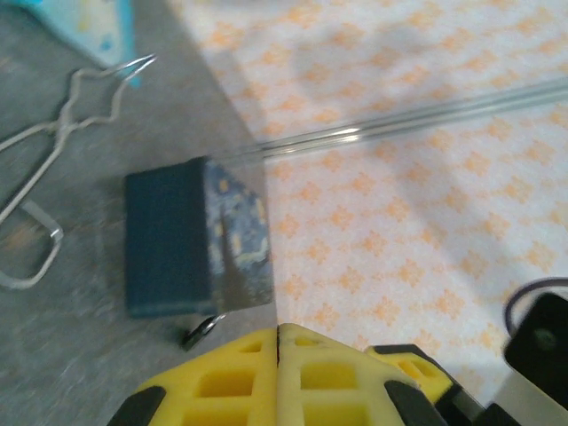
Estimate the distance from the camera to the silver forceps at x=67, y=114. Give it in centimeters. 24.2
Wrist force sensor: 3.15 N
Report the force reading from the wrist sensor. The wrist force sensor reads 3.15 N.
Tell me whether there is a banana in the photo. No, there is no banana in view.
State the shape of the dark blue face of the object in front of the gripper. Roughly rectangular
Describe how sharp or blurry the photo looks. The photo looks soft and somewhat blurry.
Tell me how far into the scene the spot at x=196, y=234 sits, measured from the camera. Give it in centimeters. 26.8
